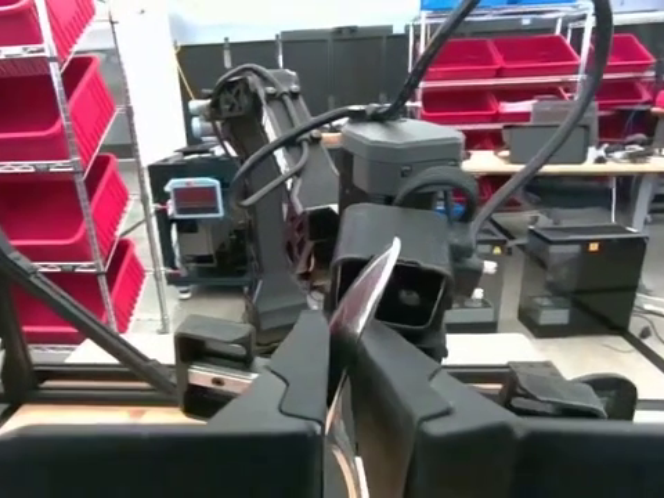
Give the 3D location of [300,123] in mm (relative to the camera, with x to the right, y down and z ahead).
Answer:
(-28, -107, 380)

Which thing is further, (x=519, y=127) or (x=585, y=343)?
(x=519, y=127)

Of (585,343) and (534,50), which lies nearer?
(585,343)

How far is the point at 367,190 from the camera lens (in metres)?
0.230

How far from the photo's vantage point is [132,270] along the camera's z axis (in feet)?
5.773

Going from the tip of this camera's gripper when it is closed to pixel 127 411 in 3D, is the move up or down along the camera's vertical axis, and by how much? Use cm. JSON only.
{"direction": "down", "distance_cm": 20.3}

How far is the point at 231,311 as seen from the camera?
2581 millimetres

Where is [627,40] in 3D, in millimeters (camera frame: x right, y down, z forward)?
(2456, -1742, 3902)

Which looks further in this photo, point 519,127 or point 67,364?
point 519,127

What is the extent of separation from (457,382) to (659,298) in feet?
10.449

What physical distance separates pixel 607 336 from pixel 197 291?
2.332m

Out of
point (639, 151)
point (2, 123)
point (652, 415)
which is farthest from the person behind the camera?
point (639, 151)

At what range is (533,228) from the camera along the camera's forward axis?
234.5cm

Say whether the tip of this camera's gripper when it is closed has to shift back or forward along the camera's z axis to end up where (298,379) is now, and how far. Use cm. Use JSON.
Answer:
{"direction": "back", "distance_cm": 4.1}

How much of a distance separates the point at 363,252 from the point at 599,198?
10.764ft

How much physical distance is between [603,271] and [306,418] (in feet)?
8.290

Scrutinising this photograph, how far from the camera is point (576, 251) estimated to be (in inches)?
85.93

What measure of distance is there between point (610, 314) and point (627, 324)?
0.107 m

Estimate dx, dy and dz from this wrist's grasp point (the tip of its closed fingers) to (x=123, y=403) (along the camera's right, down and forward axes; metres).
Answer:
(-0.291, 0.195, 0.482)

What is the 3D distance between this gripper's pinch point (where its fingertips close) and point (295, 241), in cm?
21.4

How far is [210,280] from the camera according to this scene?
2.785 m

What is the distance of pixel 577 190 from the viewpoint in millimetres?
3012

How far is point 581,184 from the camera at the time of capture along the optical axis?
2995 millimetres

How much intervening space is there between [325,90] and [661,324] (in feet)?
10.881

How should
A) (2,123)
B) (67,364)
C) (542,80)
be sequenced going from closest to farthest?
(67,364), (2,123), (542,80)

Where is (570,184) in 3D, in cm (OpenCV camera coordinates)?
(154.5, -41.9, 301.9)

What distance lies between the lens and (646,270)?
3031 millimetres
